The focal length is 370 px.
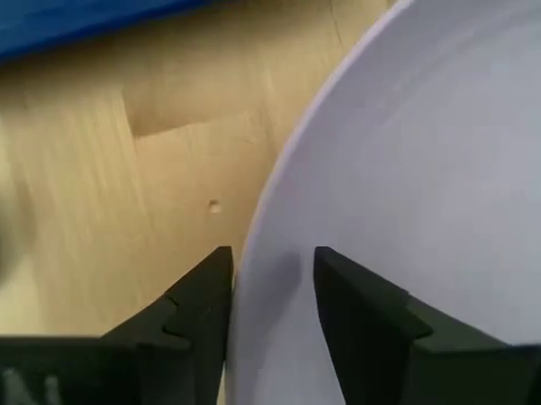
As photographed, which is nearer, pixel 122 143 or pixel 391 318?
pixel 391 318

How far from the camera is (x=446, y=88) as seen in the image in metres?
0.114

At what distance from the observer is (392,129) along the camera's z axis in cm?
11.2

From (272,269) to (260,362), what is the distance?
0.089 ft

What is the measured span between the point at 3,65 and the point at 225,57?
8.3cm

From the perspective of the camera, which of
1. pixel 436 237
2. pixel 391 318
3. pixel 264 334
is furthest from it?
pixel 436 237

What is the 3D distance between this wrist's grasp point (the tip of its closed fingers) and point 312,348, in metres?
0.029

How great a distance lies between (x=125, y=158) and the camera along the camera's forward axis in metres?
0.129

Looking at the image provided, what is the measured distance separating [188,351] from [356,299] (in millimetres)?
38

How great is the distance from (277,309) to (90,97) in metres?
0.099

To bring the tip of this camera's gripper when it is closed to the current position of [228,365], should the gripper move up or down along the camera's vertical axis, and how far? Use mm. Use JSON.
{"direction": "down", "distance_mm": 24}

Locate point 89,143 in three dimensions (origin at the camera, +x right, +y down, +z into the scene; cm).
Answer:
(-6.6, -2.2, 12.8)

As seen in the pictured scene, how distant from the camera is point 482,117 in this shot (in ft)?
0.390

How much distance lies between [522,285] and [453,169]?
4.7cm

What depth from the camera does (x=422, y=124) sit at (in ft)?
0.376

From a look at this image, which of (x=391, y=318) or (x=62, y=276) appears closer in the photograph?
(x=391, y=318)

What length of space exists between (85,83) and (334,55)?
0.090 m

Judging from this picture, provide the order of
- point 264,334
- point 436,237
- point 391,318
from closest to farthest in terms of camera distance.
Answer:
point 391,318 < point 264,334 < point 436,237

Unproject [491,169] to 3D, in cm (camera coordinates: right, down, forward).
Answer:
(7.1, -1.1, 12.3)

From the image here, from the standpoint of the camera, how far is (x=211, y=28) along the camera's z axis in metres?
0.129

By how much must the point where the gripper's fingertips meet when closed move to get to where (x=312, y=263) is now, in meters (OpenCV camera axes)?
(0.012, 0.000, 0.001)

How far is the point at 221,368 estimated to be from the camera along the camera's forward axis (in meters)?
0.092

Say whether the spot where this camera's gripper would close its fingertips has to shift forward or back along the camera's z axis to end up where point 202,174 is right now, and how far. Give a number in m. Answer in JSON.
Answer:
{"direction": "forward", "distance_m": 0.023}

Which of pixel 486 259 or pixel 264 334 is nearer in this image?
pixel 264 334

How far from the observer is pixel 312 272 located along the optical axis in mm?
111

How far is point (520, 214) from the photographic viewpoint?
5.01 inches

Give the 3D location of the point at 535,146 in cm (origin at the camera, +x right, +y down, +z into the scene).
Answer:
(8.4, -1.8, 12.4)
